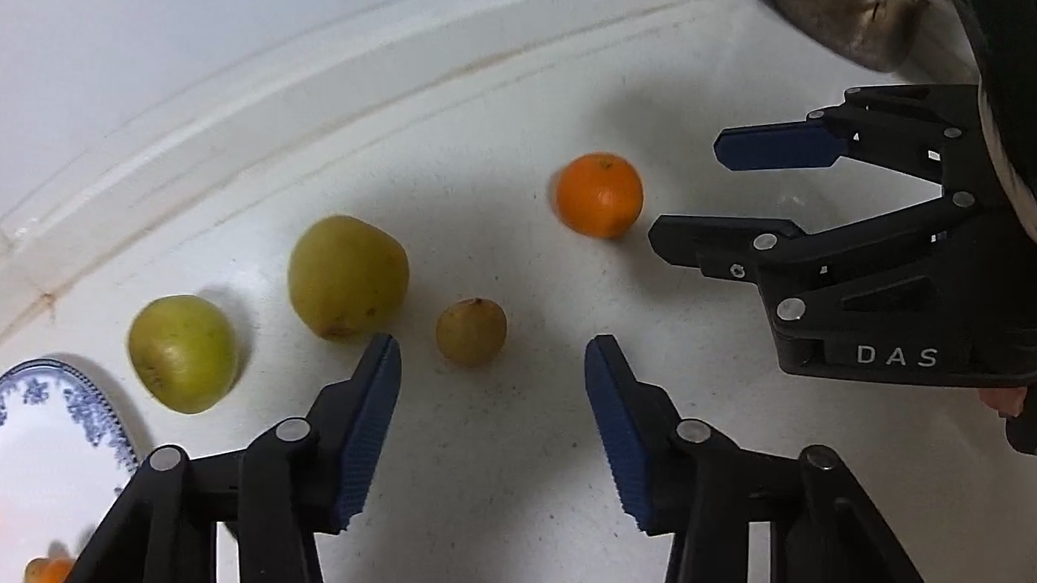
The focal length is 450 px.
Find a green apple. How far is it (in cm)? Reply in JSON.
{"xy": [184, 352], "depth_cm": 13.3}
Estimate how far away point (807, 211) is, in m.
0.220
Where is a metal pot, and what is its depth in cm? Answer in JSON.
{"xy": [845, 1], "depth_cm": 30.5}
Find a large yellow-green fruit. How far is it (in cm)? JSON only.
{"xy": [348, 276], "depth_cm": 15.2}
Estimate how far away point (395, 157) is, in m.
0.248
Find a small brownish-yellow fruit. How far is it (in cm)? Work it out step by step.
Location: (470, 332)
Edge pixels: (434, 333), (507, 333)
Size in the image = 507 - 434 = 73 px
Actual size ≈ 2.6 cm
Distance from the camera = focal length * actual size / size in the image = 450 * 2.6 / 73 = 16.0 cm
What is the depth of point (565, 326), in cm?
18.3
